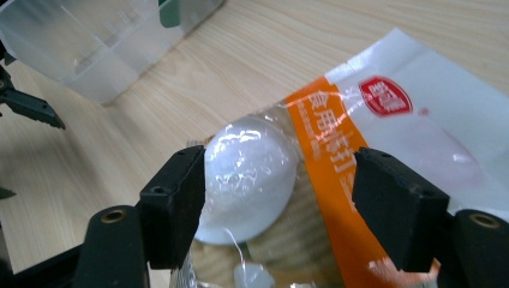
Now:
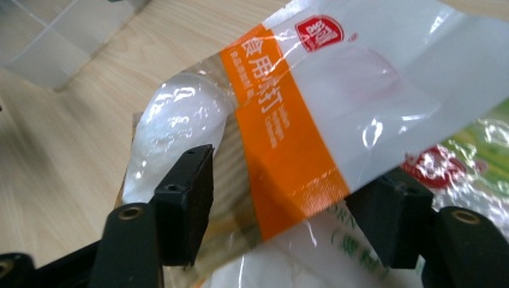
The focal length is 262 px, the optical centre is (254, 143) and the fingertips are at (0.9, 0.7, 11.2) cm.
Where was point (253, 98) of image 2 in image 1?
[324, 154]
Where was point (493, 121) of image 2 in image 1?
out of view
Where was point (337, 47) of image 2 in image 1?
[408, 119]
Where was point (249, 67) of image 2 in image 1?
[313, 119]
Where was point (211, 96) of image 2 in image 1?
[277, 142]
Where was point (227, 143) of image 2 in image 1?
[299, 194]
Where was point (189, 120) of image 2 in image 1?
[253, 162]
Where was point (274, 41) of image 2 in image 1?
[338, 96]
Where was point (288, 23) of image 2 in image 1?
[351, 80]
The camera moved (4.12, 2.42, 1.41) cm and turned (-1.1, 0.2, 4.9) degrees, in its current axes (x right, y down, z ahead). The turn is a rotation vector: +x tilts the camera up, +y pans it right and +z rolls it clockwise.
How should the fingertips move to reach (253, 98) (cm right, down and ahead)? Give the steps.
Same point in image 1: (324, 154)
Lens distortion: small
Without the rotation = (324, 154) rotated by (1.1, -0.2, -4.9) degrees = (323, 143)
Disparity in x = 323 − 253 = 70 px
Pixels from centre = 323 − 254 = 69 px
Depth = (focal length × move right − pixels from centre × move ahead) / disparity = (262 × 4.12 − 69 × 1.41) / 70 = (1079.44 − 97.29) / 70 = 982.15 / 70 = 14.0 cm
Right of the camera = (x − centre x) × depth / focal length = (253 − 254) × 14.0 / 262 = -0.1 cm
Down from the camera = (y − centre y) × depth / focal length = (98 − 143) × 14.0 / 262 = -2.4 cm
From the fingertips = (right, down, depth) − fingertips = (-0.1, -2.4, 14.0) − (0.9, 0.7, 11.2) = (-1.0, -3.1, 2.8) cm
Between the fingers? no
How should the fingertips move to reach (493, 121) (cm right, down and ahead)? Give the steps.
Same point in image 1: out of view, so can't triangulate
Depth ≈ 12.9 cm
Right of the camera = (x − centre x) × depth / focal length = (493 − 254) × 12.9 / 262 = 11.8 cm
Down from the camera = (y − centre y) × depth / focal length = (121 − 143) × 12.9 / 262 = -1.1 cm
From the fingertips = (right, down, depth) − fingertips = (11.8, -1.1, 12.9) − (0.9, 0.7, 11.2) = (10.9, -1.8, 1.7) cm
Between the fingers? no
